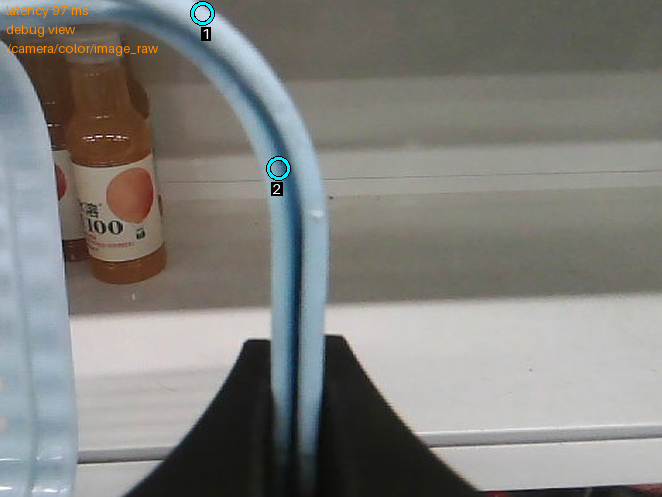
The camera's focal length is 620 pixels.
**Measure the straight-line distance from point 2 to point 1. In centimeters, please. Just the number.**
2.5

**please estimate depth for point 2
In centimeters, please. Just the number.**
9.7

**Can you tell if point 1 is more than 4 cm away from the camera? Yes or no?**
yes

